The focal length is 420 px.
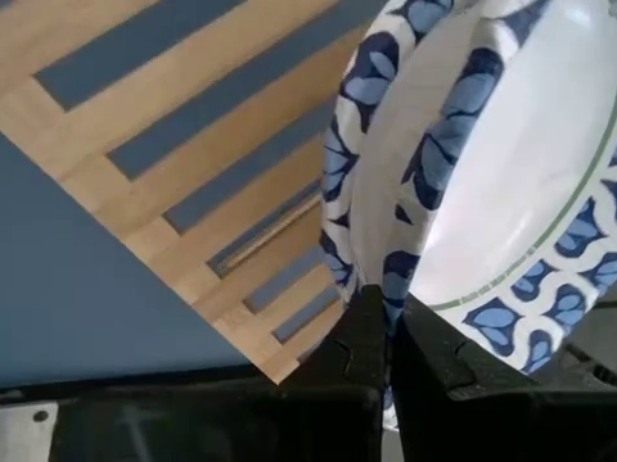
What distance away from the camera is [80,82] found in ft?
0.813

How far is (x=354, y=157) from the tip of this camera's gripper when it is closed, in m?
0.041

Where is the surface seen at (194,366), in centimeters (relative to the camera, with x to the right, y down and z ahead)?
(-10.9, 13.1, 40.9)

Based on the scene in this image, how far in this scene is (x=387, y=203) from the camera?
101 millimetres

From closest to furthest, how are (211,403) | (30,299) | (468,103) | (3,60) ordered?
(211,403), (468,103), (3,60), (30,299)

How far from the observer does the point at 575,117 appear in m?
0.151

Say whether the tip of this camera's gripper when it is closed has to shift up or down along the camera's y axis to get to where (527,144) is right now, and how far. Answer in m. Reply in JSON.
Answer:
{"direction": "up", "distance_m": 0.052}

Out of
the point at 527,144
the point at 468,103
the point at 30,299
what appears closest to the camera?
the point at 468,103

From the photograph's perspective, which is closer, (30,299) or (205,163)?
(205,163)

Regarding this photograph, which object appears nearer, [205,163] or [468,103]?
[468,103]

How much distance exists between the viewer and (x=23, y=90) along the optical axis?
0.114m

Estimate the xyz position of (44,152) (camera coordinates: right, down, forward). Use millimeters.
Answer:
(-74, -22, 122)

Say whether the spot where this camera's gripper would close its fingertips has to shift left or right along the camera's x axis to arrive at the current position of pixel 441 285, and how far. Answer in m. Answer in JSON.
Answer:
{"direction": "right", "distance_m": 0.033}

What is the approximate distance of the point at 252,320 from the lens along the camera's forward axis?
0.188m

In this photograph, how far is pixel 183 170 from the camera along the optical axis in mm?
141

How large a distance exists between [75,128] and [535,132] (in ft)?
0.507

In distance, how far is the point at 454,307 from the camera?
0.165 meters

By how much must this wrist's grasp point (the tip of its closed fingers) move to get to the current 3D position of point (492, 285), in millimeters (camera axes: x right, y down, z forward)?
(59, 4, 62)

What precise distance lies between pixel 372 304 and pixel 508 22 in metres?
0.062

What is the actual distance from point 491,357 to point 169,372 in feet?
1.251

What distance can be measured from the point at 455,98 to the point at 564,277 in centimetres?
12.9

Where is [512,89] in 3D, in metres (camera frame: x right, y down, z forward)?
(0.070, -0.049, 0.137)

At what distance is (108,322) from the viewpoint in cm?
34.0

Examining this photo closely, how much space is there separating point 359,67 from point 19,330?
31.7 centimetres

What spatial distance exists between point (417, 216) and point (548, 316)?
119 millimetres

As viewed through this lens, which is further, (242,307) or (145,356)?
(145,356)

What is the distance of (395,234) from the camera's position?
88mm
